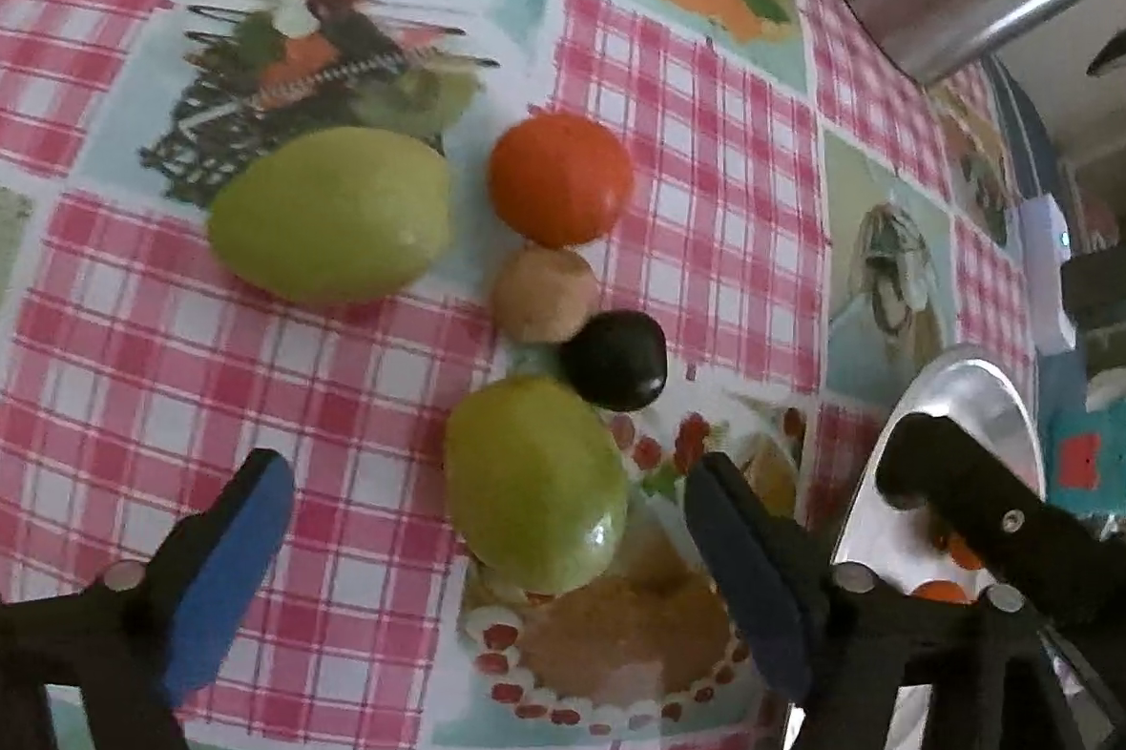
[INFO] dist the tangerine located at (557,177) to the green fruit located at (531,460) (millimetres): 65
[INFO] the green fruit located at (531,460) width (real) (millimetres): 39
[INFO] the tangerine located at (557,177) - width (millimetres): 36
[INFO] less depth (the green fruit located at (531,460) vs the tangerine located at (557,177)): green fruit
